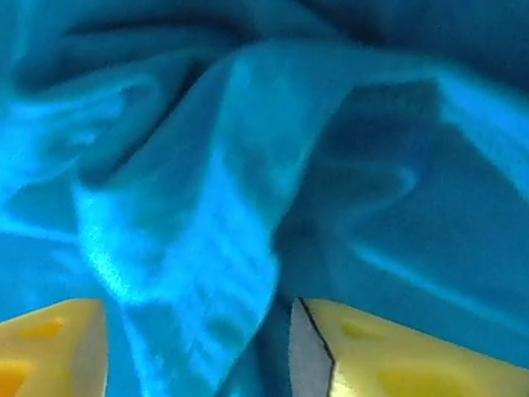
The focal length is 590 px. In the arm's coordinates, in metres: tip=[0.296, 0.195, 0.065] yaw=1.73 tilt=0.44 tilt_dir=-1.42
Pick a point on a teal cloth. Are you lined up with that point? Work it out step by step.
Teal cloth: at (193, 82)
Spot straight below the gripper: (247, 254)
Error right in the picture ≈ -0.013 m
Error up in the picture ≈ 0.030 m
Picture right, in the arm's axes = (cos(yaw), sin(yaw)) = (cos(1.73), sin(1.73)) = (-0.159, 0.987)
Picture up, in the arm's axes = (-sin(yaw), cos(yaw)) = (-0.987, -0.159)
Move = error right × picture right + error up × picture up = -0.013 × (-0.159, 0.987) + 0.030 × (-0.987, -0.159) = (-0.028, -0.018) m
Goal = tip + move = (0.296, 0.195) + (-0.028, -0.018) = (0.268, 0.177) m
Length of the move = √((-0.028)² + (-0.018)²) = 0.033 m
Lined up (within 0.02 m)? 0.033 ≥ 0.02, so no
